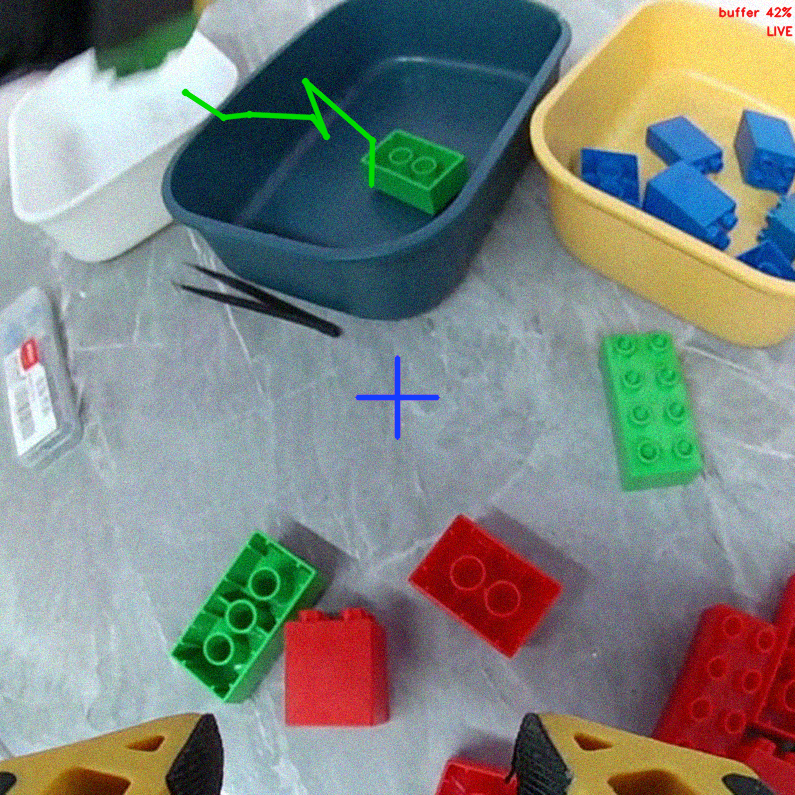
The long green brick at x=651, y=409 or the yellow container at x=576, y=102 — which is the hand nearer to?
long green brick

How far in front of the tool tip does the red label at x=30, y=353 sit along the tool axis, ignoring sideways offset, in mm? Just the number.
248

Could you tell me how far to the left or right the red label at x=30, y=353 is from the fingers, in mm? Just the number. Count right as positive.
-197

